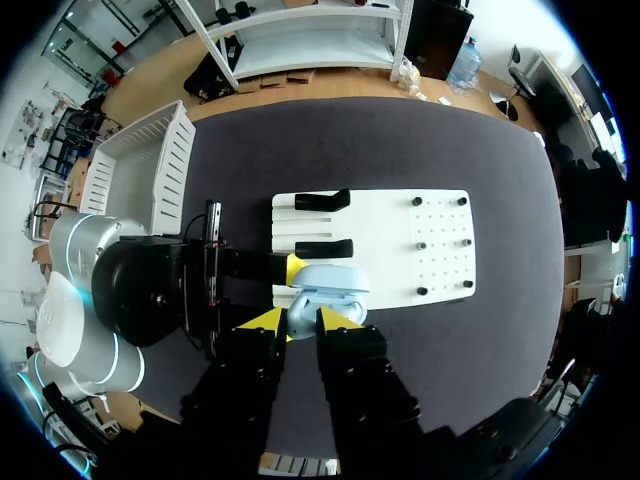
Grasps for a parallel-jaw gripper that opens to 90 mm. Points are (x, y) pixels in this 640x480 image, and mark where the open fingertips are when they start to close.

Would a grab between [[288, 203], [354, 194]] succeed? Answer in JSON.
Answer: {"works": true}

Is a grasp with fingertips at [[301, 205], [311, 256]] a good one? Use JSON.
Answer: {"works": false, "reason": "finger_hits_object"}

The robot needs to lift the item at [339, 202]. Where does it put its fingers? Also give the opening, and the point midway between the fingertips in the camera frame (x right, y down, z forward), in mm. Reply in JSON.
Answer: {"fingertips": [[321, 189], [322, 220]], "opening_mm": 40, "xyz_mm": [19, -37, 272]}

